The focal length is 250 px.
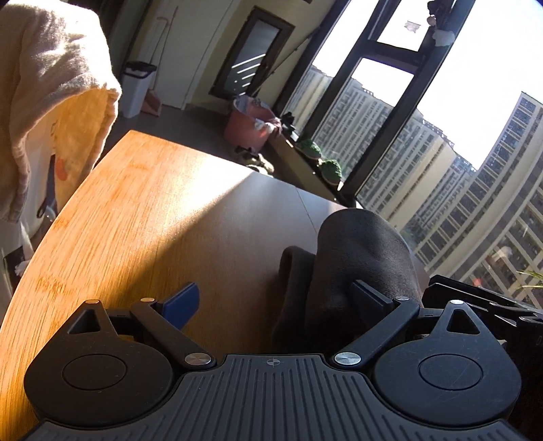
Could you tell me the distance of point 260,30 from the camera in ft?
6.19

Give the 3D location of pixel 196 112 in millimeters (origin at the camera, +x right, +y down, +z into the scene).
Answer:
(-728, -1061, 2185)

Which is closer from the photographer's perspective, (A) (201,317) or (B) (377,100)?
(A) (201,317)

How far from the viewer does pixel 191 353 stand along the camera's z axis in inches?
2.52

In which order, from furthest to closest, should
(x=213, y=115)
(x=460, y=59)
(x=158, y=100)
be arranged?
(x=213, y=115) > (x=158, y=100) > (x=460, y=59)

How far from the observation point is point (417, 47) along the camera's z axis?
1.07 metres

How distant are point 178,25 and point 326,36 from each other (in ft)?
4.57

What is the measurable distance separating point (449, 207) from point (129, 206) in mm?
1313

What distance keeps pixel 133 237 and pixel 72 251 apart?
0.05 meters

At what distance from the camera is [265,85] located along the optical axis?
7.539 ft

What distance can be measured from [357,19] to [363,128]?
1203 millimetres

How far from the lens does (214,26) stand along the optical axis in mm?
1717

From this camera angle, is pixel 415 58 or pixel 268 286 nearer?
pixel 268 286

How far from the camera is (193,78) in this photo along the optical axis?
1.99 meters

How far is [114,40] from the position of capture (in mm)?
1283

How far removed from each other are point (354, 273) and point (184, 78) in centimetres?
242.1

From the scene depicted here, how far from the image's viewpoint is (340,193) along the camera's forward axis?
1.52 m

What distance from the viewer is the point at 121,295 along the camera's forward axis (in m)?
0.14

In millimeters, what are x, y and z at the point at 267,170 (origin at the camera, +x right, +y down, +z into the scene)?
(-36, -359, 1708)

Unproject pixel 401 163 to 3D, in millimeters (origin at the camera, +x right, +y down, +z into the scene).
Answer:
(716, -336, 1271)

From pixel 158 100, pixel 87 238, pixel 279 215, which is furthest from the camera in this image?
pixel 158 100

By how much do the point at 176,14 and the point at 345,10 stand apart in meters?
1.60
